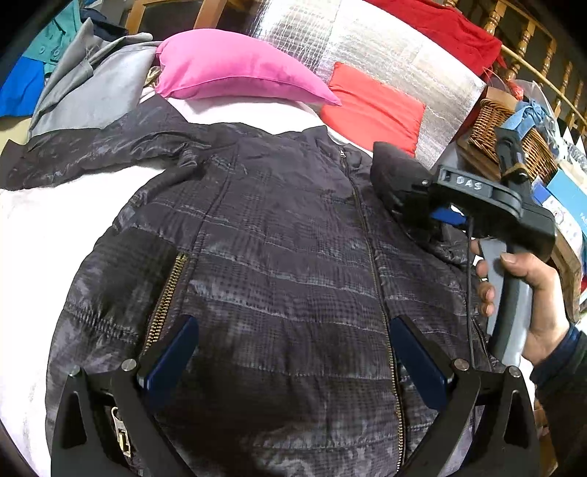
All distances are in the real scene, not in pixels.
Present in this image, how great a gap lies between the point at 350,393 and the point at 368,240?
0.17 meters

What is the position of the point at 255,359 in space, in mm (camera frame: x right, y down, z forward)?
(-22, 62, 118)

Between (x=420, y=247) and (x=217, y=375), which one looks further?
(x=420, y=247)

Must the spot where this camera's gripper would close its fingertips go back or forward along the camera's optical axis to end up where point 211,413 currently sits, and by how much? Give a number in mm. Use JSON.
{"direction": "back", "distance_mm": 43}

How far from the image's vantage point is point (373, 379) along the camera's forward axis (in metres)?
0.13

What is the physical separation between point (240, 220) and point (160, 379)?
15.0cm

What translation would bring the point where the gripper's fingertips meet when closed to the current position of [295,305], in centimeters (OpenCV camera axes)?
(0.2, 0.4, 2.7)

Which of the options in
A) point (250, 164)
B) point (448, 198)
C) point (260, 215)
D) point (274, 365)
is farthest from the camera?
point (250, 164)

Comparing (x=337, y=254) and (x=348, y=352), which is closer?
(x=348, y=352)

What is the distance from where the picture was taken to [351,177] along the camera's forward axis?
0.33m

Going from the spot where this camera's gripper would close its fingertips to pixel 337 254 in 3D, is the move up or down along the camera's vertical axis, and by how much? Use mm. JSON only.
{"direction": "up", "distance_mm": 32}

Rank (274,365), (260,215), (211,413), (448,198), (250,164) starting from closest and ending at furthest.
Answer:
(211,413)
(274,365)
(448,198)
(260,215)
(250,164)

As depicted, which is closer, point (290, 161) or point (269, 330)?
point (269, 330)

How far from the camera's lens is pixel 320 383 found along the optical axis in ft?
0.39

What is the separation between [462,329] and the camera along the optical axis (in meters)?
0.19

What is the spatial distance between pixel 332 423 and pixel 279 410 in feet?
0.11

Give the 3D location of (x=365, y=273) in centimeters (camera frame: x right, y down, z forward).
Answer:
(6.9, 2.2, 20.9)

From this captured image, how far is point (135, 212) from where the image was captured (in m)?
0.15

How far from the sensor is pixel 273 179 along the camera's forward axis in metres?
0.25

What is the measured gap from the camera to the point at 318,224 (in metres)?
0.23

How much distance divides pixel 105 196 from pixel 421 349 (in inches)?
11.23

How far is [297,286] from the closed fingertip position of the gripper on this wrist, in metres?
0.04

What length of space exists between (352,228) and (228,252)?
14.5cm

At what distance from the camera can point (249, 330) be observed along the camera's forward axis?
13.0cm

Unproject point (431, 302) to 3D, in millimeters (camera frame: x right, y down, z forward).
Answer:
(148, 54, 204)

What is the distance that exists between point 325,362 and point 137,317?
121mm

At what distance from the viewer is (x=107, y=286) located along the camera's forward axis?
10.8cm
